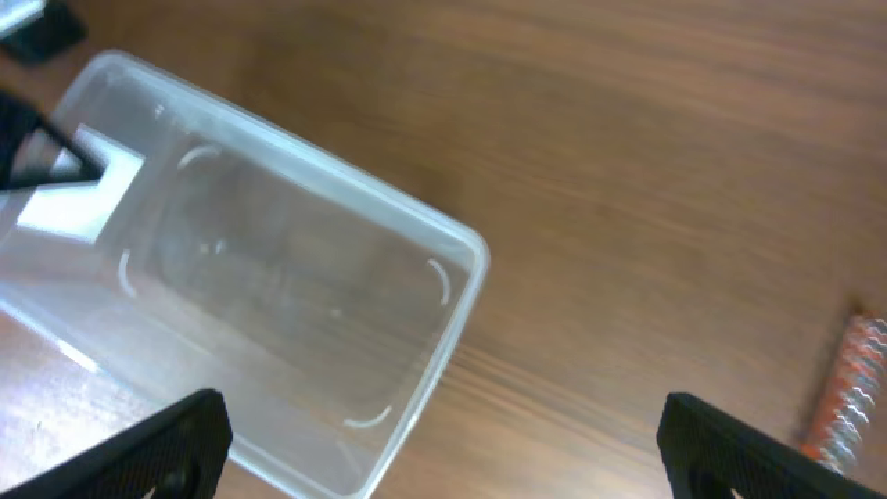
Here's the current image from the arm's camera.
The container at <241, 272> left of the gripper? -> Yes.
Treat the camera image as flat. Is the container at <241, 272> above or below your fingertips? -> Above.
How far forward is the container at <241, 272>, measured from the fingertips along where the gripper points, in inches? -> 11.0 in.
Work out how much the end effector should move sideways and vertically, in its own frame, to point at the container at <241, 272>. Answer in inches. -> Left 7.0 in and down 4.4 in.
